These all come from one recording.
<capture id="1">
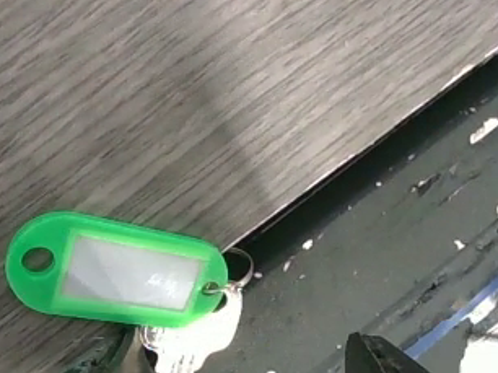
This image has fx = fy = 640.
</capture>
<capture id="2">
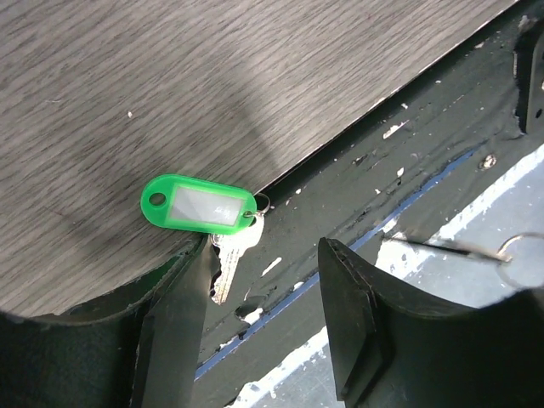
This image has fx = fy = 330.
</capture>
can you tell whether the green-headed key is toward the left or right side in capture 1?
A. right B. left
B
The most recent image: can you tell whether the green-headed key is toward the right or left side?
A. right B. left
B
